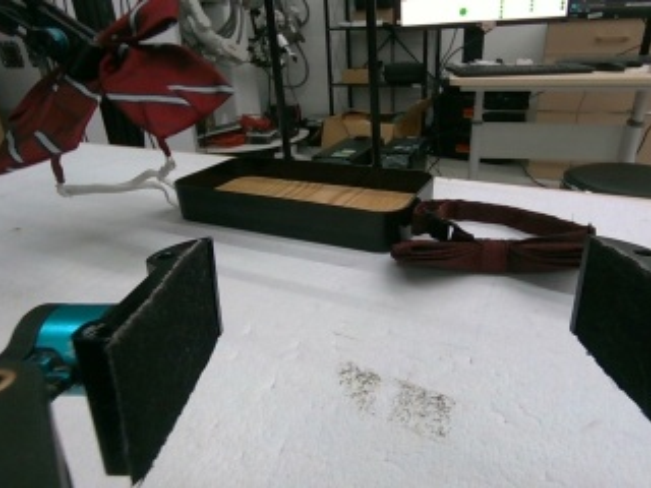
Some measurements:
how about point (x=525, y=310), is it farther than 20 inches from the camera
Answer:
no
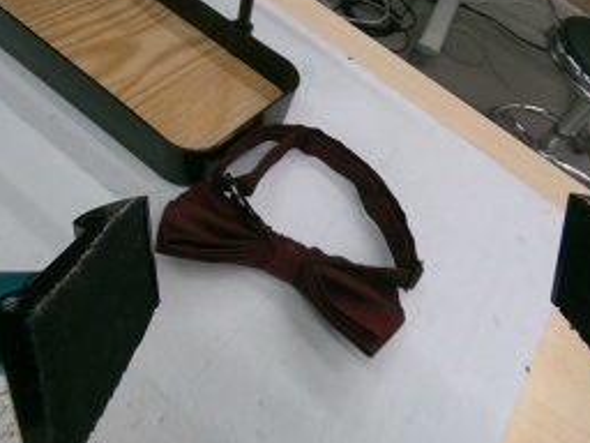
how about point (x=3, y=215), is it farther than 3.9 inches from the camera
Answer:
yes
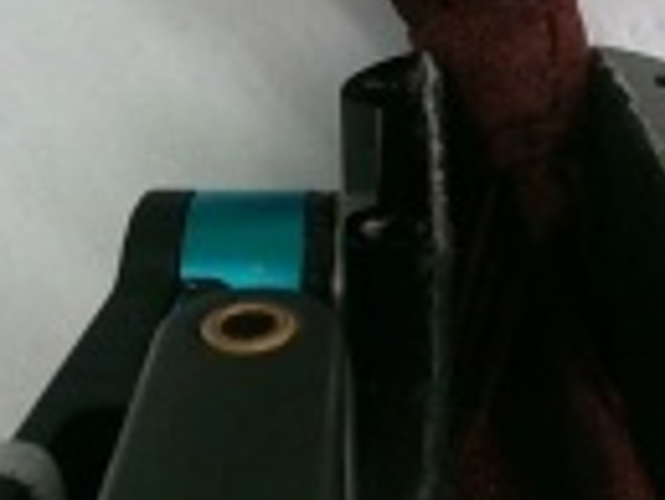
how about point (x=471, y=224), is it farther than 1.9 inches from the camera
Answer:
yes
